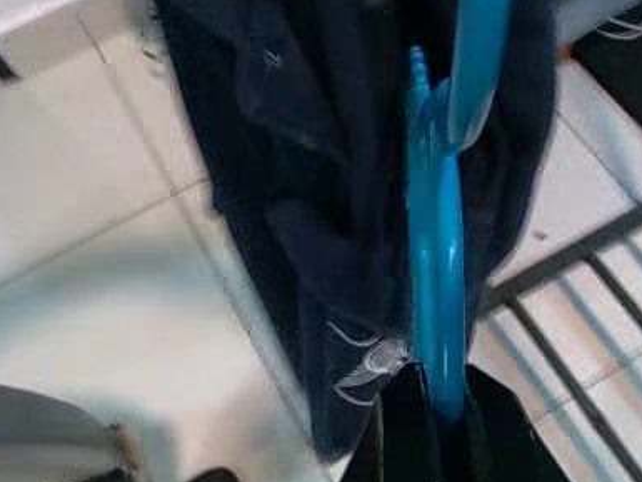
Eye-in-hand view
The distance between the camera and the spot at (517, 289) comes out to 84.4 centimetres.
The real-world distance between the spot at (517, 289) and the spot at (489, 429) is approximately 79.9 centimetres.
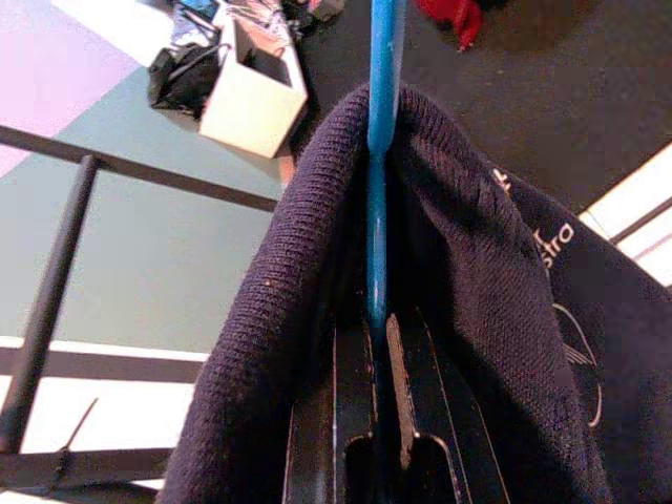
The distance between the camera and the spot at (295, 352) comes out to 7.3 centimetres.
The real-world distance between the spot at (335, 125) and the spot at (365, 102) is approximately 0.8 centimetres.
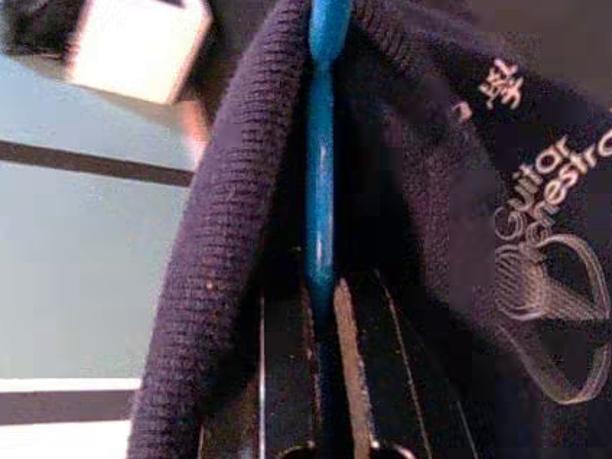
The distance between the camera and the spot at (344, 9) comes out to 8.0 centimetres.
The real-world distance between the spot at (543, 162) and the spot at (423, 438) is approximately 8.7 centimetres.
